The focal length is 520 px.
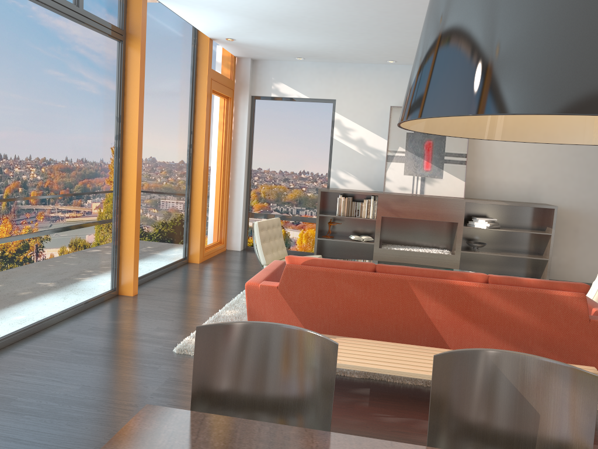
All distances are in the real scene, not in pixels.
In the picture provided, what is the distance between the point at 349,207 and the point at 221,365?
622cm

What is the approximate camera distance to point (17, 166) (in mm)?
3932

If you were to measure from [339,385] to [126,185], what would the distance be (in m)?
3.14

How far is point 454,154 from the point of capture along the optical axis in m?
7.82

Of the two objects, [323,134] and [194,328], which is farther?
[323,134]

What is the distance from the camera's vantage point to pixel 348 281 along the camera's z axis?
363 cm

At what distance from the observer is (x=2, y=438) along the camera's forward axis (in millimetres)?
2697

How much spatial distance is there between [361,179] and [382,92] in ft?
4.61

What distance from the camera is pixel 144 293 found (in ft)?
18.5

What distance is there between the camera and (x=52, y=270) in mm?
4447

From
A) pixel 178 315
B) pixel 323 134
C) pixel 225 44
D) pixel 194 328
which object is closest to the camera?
pixel 194 328

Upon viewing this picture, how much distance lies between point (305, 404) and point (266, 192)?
7.10 metres

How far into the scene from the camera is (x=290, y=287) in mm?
3724

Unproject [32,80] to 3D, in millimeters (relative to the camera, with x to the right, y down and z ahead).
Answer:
(-2062, -1081, 4015)

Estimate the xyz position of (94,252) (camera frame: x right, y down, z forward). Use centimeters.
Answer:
(-200, 32, 507)

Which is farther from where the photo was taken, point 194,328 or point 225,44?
point 225,44

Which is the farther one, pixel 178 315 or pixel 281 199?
pixel 281 199

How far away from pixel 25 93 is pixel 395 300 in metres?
3.16

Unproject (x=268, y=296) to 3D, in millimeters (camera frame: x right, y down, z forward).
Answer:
(-224, 559, 3776)

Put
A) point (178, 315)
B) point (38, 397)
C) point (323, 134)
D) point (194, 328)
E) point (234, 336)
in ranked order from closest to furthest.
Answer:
point (234, 336), point (38, 397), point (194, 328), point (178, 315), point (323, 134)

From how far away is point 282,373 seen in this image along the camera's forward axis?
178cm

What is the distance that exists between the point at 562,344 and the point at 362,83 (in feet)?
18.5

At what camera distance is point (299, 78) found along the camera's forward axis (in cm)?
837
